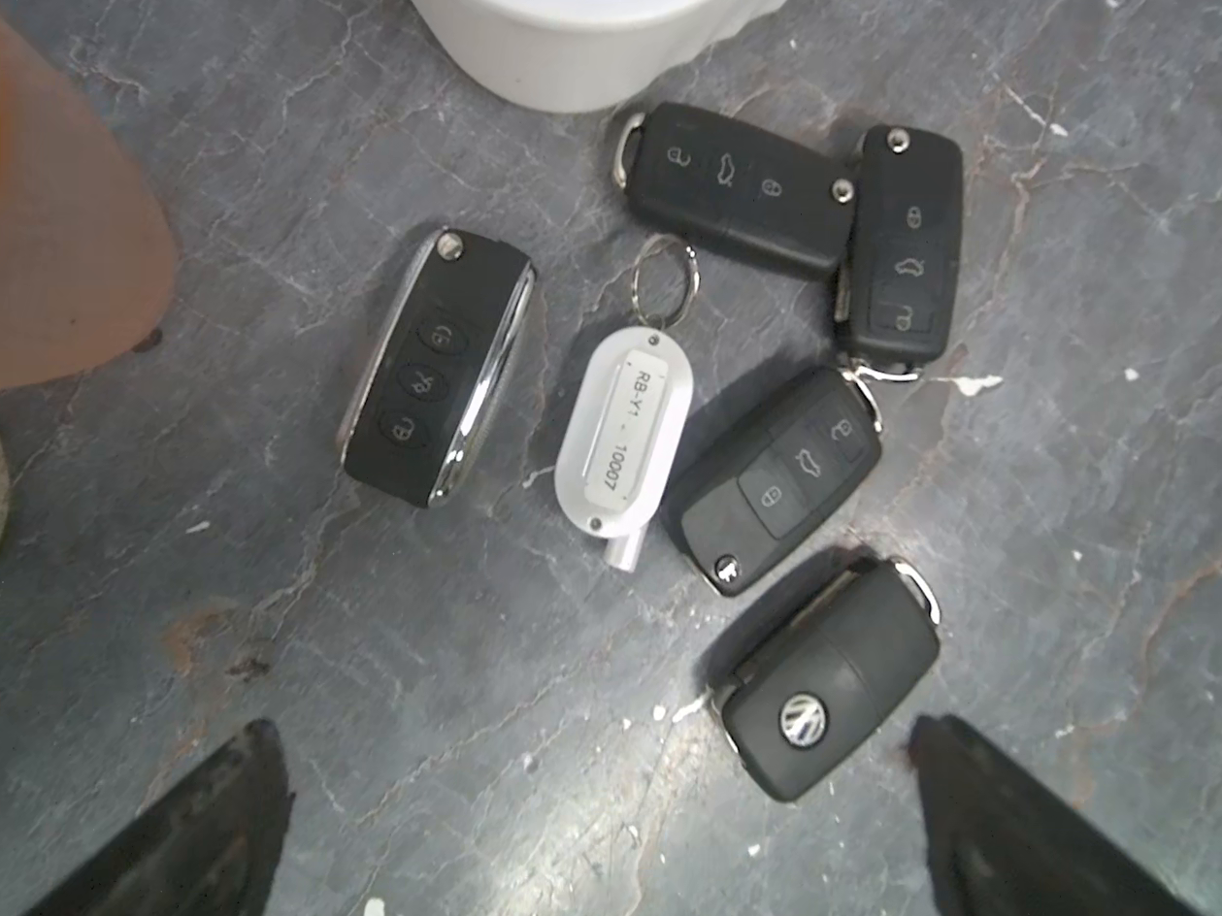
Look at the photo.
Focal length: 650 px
Suppose the frame were flipped horizontally; would the VW-badged car key near (832,690) then be leftward of the chrome-edged car key near (434,370)?
Answer:
yes
Which direction, as seen by the camera, would carry the VW-badged car key near (832,690) away from the white tag near (623,413) rather than toward it: right or left?
Answer:
right
Going sideways from the right border of the picture to the white tag near (623,413), would the path cross the chrome-edged car key near (434,370)'s horizontal position?
Answer:
no
